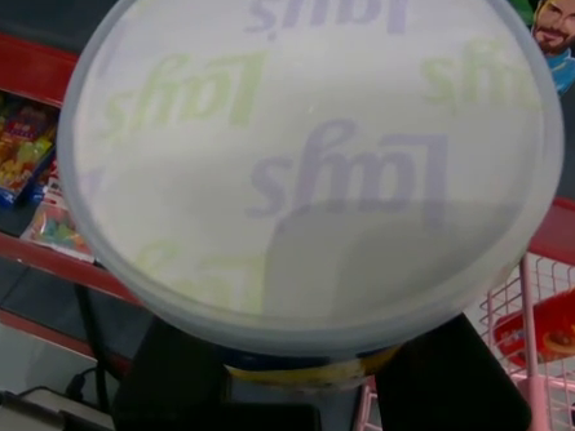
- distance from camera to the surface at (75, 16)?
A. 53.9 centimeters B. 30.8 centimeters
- B.
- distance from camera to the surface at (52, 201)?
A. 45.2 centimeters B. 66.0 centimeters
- B.
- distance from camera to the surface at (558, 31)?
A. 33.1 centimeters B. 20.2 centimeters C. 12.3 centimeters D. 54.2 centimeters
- B.
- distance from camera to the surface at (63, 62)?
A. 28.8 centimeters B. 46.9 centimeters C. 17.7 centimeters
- A.
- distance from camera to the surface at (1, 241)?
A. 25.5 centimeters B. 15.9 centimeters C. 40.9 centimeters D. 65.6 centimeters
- D.
